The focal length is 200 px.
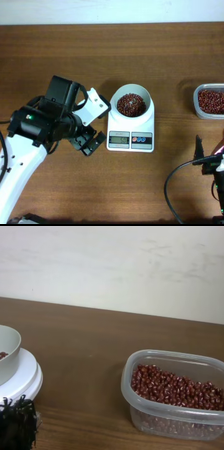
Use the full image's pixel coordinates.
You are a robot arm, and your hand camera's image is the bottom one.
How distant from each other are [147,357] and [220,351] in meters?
0.254

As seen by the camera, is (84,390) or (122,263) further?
(122,263)

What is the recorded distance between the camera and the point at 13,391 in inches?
11.22

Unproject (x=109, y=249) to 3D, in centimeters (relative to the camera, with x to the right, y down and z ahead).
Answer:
(-0.4, -24.1, 55.1)

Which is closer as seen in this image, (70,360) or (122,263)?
(70,360)

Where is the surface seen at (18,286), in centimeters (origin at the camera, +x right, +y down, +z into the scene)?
(-28.2, -15.9, 65.3)

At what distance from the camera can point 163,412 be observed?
0.219 metres

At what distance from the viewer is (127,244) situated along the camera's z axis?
536 millimetres

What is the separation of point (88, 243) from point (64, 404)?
16.92 inches

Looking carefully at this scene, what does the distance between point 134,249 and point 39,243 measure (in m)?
0.264

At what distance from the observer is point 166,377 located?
0.305 m

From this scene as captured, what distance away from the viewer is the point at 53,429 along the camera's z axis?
279 millimetres

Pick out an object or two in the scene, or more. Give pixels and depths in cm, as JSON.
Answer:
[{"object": "tub", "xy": [143, 419], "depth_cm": 25.0}]

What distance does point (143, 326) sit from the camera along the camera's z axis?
0.554 m

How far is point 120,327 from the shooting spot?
21.11 inches

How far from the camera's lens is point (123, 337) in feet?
1.624

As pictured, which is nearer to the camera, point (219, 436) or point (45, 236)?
point (219, 436)

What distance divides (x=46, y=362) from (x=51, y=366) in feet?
0.058
